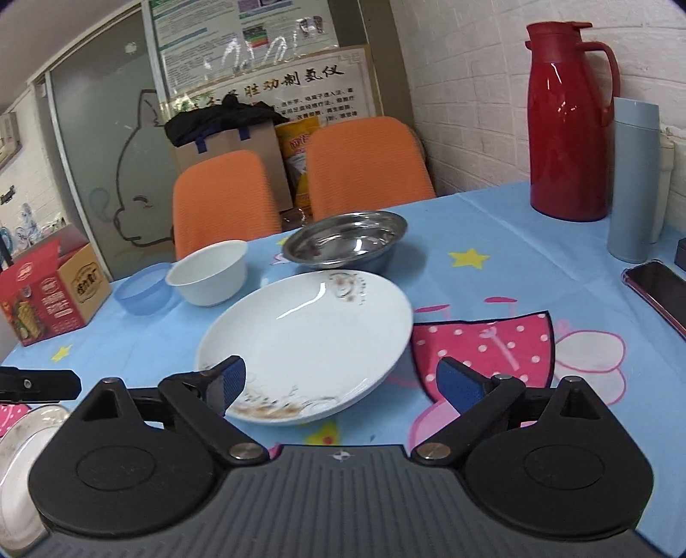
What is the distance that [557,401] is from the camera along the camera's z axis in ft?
0.220

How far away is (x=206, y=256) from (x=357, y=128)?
0.686 m

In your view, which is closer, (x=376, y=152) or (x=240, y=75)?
(x=376, y=152)

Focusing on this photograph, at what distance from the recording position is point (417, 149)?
0.912 m

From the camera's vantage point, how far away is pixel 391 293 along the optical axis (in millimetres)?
264

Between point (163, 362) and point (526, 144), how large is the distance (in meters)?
0.747

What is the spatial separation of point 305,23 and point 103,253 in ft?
5.124

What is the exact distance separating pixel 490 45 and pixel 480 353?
0.713m

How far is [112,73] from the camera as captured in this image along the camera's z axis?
99.4 centimetres

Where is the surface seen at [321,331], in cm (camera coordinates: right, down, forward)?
(-2.0, 4.6, 28.1)

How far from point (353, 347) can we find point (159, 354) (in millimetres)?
214

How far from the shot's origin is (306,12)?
98.6cm

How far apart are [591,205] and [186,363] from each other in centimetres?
53.9

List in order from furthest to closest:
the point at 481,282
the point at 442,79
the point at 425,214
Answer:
the point at 442,79
the point at 425,214
the point at 481,282

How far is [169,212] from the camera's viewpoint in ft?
4.538

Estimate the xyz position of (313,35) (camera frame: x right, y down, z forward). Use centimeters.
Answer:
(-12.8, -101.4, 104.7)

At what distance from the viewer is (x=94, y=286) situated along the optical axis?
17.39 inches

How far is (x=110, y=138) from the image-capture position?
1.158 metres

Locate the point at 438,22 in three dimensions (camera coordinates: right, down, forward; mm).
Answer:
(286, -778, 708)

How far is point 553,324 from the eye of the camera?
220mm

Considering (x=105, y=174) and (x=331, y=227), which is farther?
(x=105, y=174)

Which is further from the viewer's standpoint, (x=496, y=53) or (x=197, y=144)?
(x=197, y=144)

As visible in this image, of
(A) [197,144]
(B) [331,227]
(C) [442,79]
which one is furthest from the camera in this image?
(A) [197,144]
